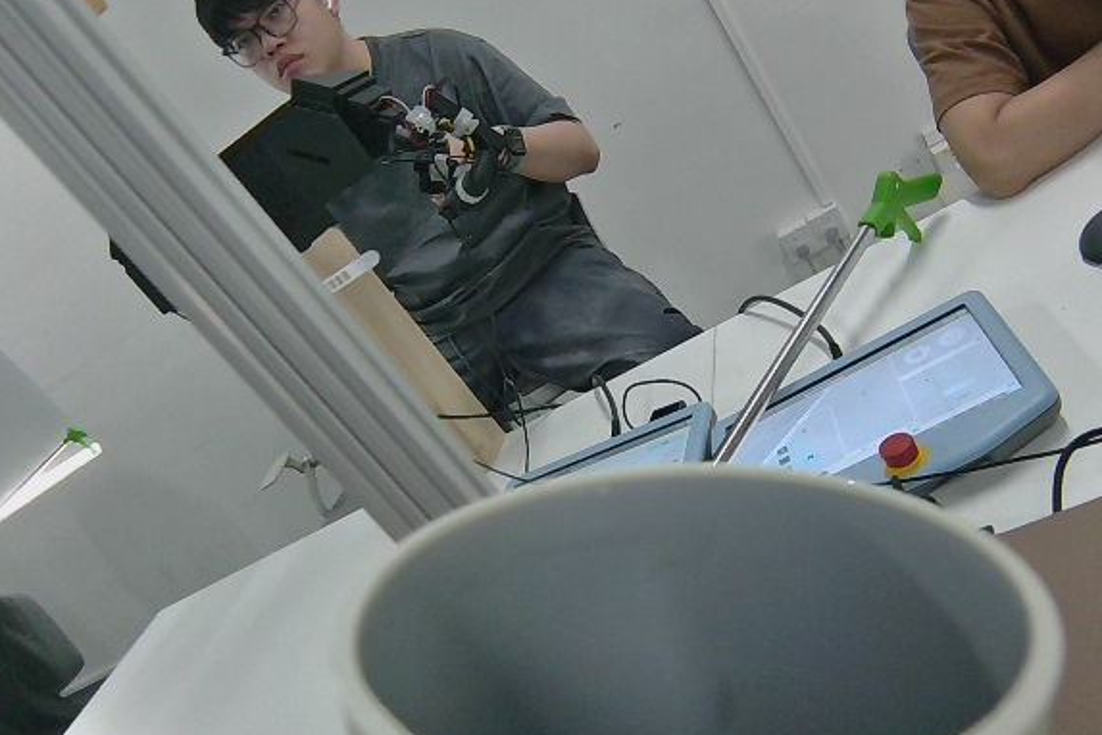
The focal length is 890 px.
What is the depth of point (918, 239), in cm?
106.0
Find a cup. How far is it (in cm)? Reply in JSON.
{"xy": [689, 655], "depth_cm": 14.8}
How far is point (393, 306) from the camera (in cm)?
124.5
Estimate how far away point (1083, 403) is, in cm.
68.8
